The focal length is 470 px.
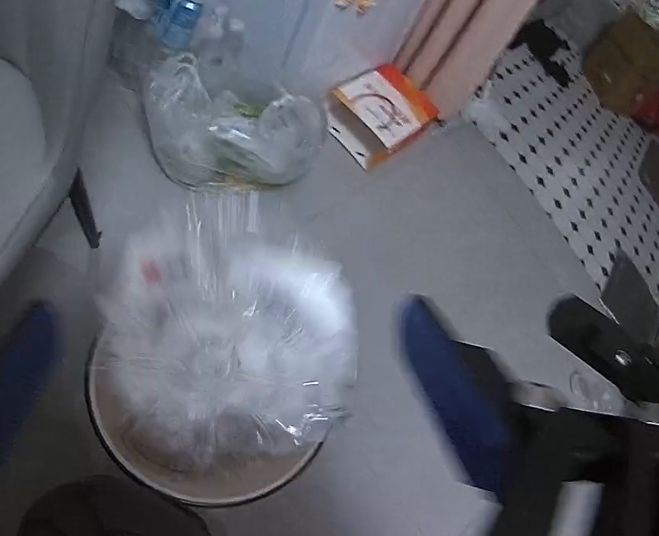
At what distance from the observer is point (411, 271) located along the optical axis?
1.112 m

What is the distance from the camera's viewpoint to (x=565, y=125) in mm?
1734

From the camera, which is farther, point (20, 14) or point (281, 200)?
point (281, 200)

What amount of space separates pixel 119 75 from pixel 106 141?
0.695 ft

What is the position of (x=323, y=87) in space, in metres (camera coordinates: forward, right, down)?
(1.077, -0.006, -0.433)

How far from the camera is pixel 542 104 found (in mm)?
1716

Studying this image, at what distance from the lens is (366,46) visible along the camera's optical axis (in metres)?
1.052

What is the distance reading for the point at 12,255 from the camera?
1.257 ft

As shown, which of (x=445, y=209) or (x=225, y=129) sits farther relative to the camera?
(x=445, y=209)

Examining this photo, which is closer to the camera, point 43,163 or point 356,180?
point 43,163

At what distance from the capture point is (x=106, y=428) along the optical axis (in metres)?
0.374

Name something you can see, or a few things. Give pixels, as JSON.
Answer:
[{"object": "round white trash bin", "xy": [220, 480]}, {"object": "crushed clear plastic bottle", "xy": [227, 344]}]

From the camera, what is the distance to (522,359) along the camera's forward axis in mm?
1150

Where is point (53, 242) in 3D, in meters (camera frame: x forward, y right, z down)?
(0.796, -0.531, -0.033)

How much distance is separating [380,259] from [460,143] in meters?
0.545

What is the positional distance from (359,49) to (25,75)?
0.800 meters

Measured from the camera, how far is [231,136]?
83.8 cm

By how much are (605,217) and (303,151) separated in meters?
1.342
